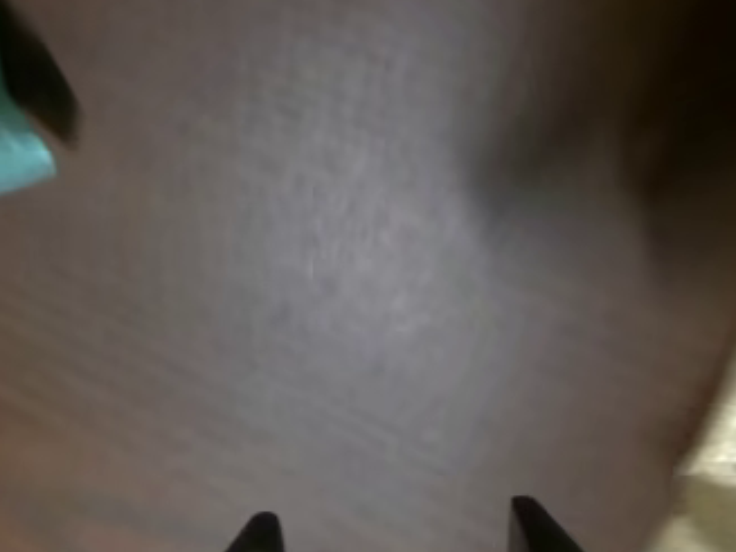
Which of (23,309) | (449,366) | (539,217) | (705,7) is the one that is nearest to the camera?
(705,7)

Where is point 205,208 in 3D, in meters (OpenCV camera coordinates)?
(-0.030, -0.013, 0.138)

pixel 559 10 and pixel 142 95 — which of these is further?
pixel 142 95

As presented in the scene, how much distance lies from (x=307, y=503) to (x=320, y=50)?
108mm

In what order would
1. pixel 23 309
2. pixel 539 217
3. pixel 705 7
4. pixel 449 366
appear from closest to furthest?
pixel 705 7
pixel 539 217
pixel 449 366
pixel 23 309

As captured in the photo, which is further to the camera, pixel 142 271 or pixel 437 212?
pixel 142 271

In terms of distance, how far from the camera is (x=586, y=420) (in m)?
0.139

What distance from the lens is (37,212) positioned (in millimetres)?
151

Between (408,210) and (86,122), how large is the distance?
6.2 centimetres

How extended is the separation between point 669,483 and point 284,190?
0.305ft

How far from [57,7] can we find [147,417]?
94 mm

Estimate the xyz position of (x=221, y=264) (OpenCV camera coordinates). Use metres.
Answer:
(-0.029, -0.002, 0.144)

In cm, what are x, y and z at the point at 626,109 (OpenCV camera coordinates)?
(3.8, -2.4, 10.7)

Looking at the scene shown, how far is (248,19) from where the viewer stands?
117mm

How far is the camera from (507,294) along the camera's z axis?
0.424 ft

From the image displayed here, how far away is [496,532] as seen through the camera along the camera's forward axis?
6.36 inches

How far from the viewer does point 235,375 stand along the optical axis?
0.159m

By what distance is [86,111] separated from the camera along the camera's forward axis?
0.442ft

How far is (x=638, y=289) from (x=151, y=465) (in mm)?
127

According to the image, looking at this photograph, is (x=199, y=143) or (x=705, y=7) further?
(x=199, y=143)

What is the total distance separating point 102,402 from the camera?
17.7 centimetres

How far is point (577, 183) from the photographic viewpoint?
0.378 feet

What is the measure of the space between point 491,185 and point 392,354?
0.137 feet
